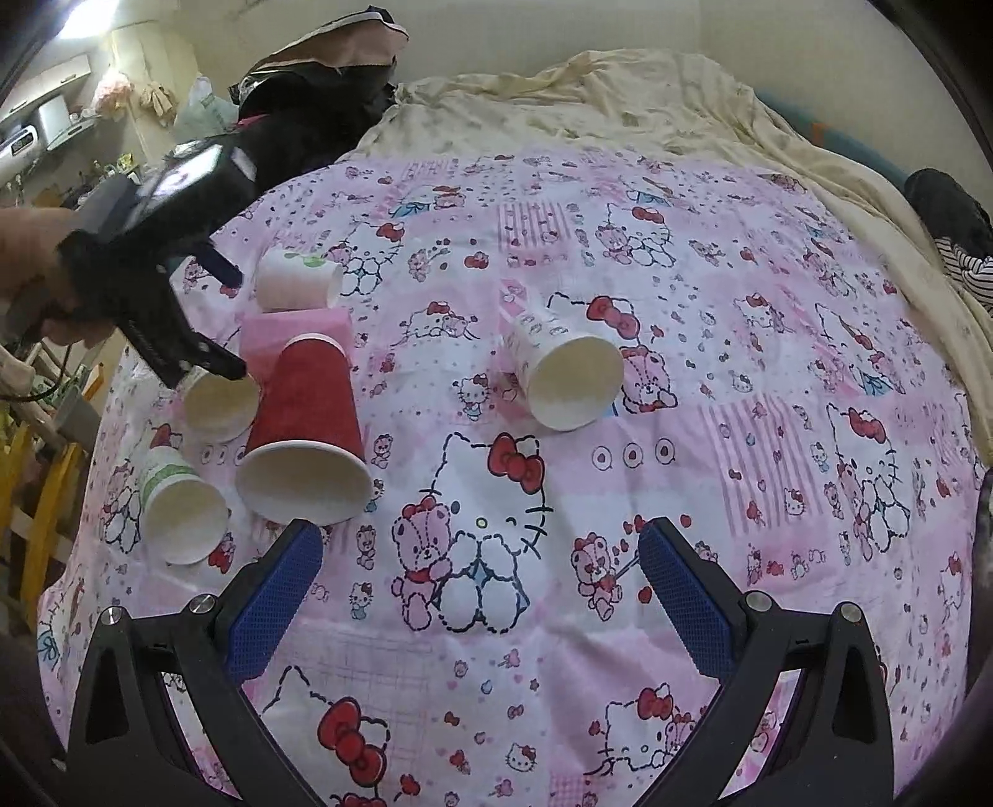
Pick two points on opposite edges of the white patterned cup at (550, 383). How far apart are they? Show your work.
Real span ≈ 6.2 cm
Edge pixels: (534, 418), (577, 330)
Apparent span = √((577 − 534)² + (418 − 330)²) = 98 px
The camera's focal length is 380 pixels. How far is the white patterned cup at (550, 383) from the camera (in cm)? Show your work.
Distance = focal length × real span ÷ apparent span = 380 × 6.2 ÷ 98 = 24.0 cm
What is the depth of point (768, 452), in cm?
21.2
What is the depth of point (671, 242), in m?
0.37
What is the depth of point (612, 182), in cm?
46.4
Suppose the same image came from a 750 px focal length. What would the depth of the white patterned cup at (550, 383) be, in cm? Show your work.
Distance = focal length × real span ÷ apparent span = 750 × 6.2 ÷ 98 = 47.4 cm
